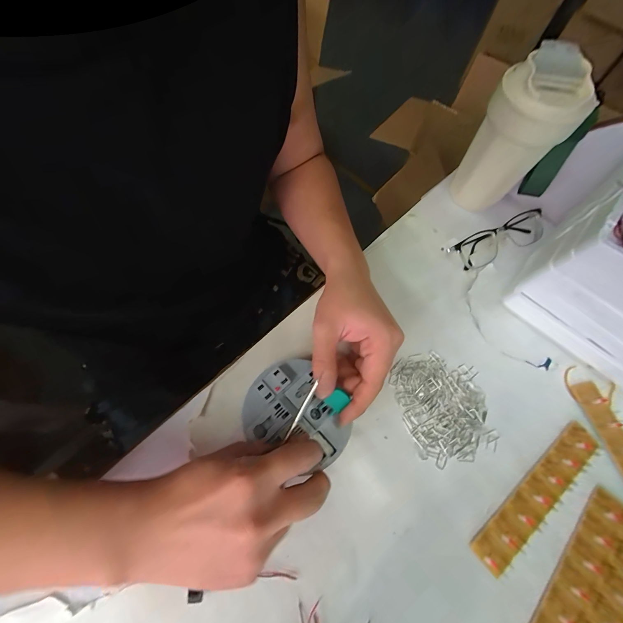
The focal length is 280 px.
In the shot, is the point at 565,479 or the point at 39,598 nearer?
the point at 39,598

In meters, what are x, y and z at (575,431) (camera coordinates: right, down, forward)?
(0.262, 0.119, 0.283)

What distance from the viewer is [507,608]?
0.746 ft

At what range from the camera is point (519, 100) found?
28.2 centimetres

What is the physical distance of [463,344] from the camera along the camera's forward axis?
0.32 metres

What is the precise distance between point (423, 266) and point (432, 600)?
12.62 inches

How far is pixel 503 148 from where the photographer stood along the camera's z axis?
1.048 feet

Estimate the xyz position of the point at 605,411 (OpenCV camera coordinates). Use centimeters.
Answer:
(30.6, 10.4, 29.6)

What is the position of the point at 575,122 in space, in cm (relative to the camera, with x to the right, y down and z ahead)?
(24.9, -17.8, 26.9)

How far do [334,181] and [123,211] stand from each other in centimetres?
28.1

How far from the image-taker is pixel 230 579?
0.18 metres

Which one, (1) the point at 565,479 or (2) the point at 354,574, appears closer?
(2) the point at 354,574

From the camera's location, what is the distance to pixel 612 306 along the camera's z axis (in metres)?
0.26

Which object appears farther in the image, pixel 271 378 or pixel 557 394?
pixel 557 394

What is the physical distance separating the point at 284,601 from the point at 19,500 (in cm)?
20.2

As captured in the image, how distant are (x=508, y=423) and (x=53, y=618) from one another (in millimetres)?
415

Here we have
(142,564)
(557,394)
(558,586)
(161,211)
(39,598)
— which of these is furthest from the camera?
(161,211)

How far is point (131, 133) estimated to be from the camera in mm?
344

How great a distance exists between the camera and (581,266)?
0.802 ft

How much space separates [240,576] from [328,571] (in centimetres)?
9.0

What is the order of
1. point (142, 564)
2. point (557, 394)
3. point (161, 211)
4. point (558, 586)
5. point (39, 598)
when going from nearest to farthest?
point (142, 564), point (39, 598), point (558, 586), point (557, 394), point (161, 211)

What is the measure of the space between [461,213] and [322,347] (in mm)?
305

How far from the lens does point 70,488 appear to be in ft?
0.63
